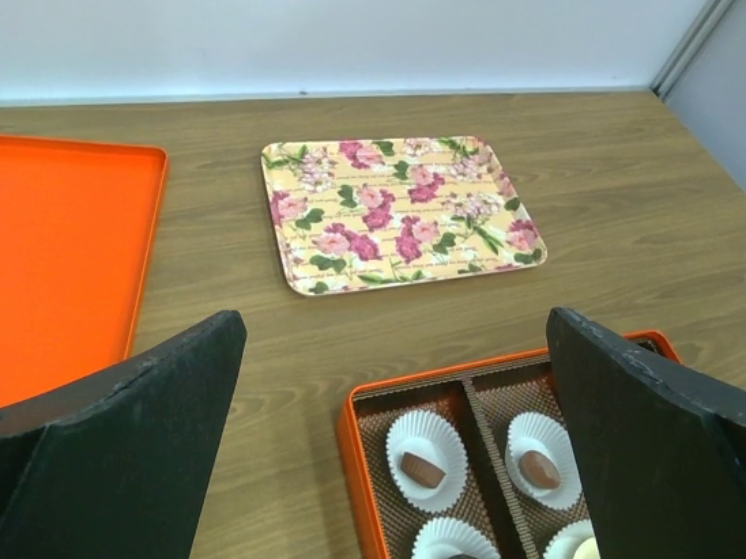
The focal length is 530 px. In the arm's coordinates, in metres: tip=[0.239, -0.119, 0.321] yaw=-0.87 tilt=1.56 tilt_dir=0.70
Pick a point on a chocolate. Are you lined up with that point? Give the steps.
Chocolate: pixel (417, 469)
Where the gripper would land, going straight down: (309, 547)
Error right in the image ≈ 0.078 m
Error up in the image ≈ 0.054 m
Image right, in the arm's axes = (cos(yaw), sin(yaw)) = (cos(-0.87), sin(-0.87)) = (0.645, -0.764)
Image up, in the arm's axes = (-sin(yaw), cos(yaw)) = (0.764, 0.645)
Move = error right × image right + error up × image up = 0.078 × (0.645, -0.764) + 0.054 × (0.764, 0.645) = (0.092, -0.025) m
New position = tip + move = (0.239, -0.119) + (0.092, -0.025) = (0.331, -0.144) m
Length of the move = √(0.092² + (-0.025)²) = 0.095 m
Lined up (within 0.02 m)? 0.095 ≥ 0.02, so no
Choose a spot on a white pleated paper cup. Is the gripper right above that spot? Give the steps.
White pleated paper cup: pixel (419, 433)
Where the gripper would land, going straight down: (309, 547)
Error right in the image ≈ 0.082 m
Error up in the image ≈ 0.085 m
Image right, in the arm's axes = (cos(yaw), sin(yaw)) = (cos(-0.87), sin(-0.87)) = (0.645, -0.764)
Image up, in the arm's axes = (-sin(yaw), cos(yaw)) = (0.764, 0.645)
Move = error right × image right + error up × image up = 0.082 × (0.645, -0.764) + 0.085 × (0.764, 0.645) = (0.118, -0.008) m
New position = tip + move = (0.239, -0.119) + (0.118, -0.008) = (0.357, -0.127) m
Length of the move = √(0.118² + (-0.008)²) = 0.118 m
Lined up (within 0.02 m)? 0.118 ≥ 0.02, so no
